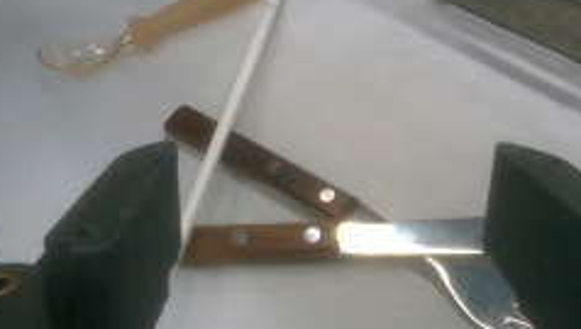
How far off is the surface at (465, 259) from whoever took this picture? 19.0 centimetres
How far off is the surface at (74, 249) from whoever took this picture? 6.7 centimetres
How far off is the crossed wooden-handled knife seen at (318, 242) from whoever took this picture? 19.5 centimetres
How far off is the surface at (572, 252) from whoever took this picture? 7.7 centimetres
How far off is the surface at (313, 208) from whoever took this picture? 20.7 centimetres
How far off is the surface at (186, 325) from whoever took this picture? 19.5 centimetres
